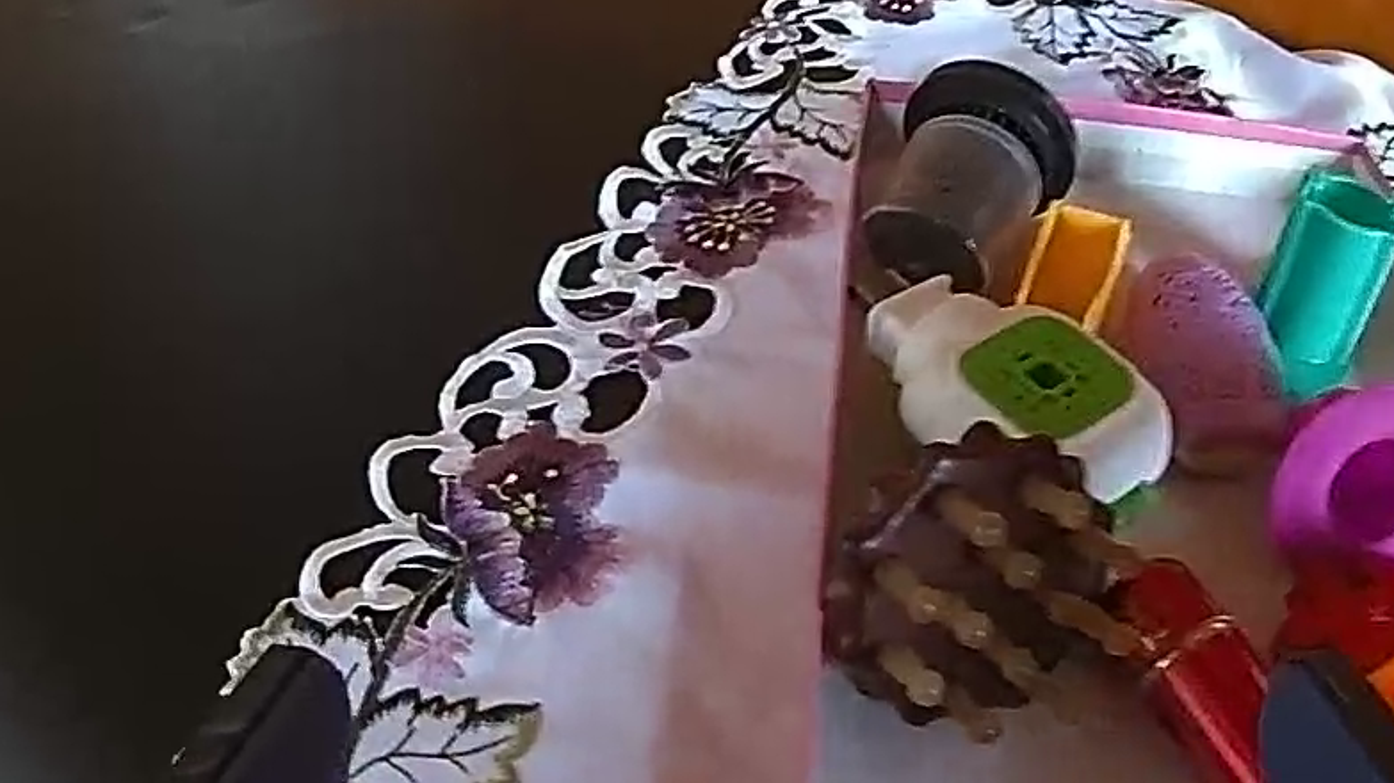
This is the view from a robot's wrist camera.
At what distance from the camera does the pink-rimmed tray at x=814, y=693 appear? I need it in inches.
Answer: around 8.1 in
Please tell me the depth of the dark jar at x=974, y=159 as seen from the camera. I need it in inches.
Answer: around 12.1 in
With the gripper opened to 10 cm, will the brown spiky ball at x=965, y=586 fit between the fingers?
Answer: yes
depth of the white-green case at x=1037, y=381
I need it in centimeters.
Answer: around 25.0 cm
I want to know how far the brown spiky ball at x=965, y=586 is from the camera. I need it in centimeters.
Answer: around 20.1 cm
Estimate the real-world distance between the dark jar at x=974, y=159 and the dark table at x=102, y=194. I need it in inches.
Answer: around 13.1 in
